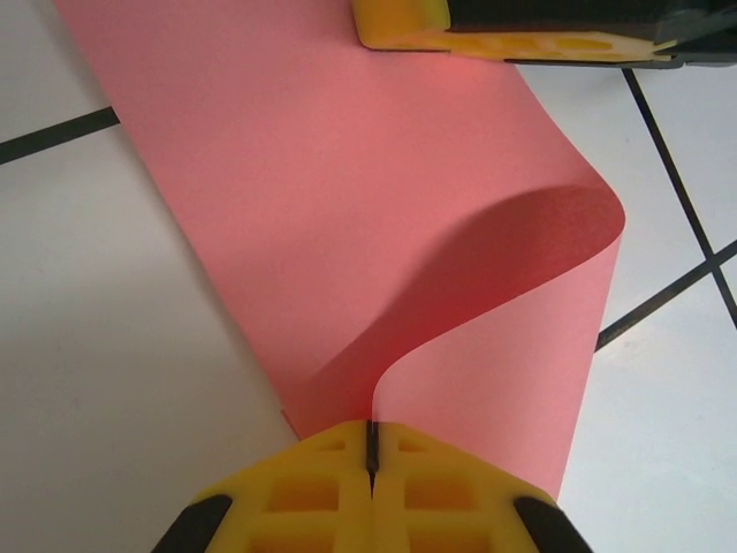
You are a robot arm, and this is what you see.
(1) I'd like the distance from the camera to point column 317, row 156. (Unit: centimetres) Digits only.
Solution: 10.5
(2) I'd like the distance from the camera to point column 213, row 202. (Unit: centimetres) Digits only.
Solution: 9.9
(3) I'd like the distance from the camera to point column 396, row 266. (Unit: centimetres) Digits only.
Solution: 10.8
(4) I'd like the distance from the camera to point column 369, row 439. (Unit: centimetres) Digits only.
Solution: 8.1
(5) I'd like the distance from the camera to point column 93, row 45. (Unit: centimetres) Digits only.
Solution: 9.5
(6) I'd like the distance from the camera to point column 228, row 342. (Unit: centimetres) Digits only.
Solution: 9.9
